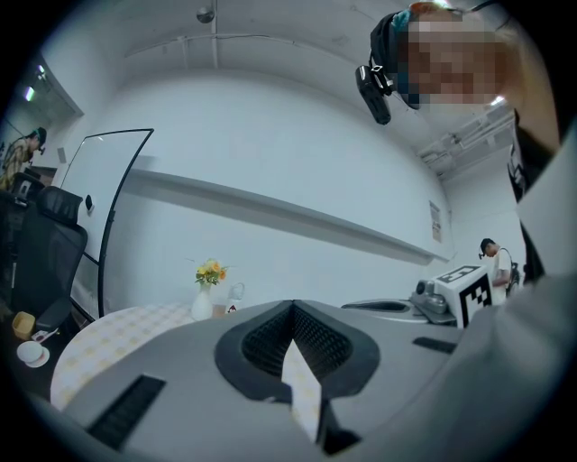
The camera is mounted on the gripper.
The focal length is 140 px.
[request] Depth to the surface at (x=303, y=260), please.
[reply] ~36.1 inches
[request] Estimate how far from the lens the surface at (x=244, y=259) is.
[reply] ~33.3 inches
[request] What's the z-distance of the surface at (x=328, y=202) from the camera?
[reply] ~34.7 inches
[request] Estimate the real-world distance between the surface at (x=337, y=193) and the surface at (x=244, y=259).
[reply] ~30.6 inches
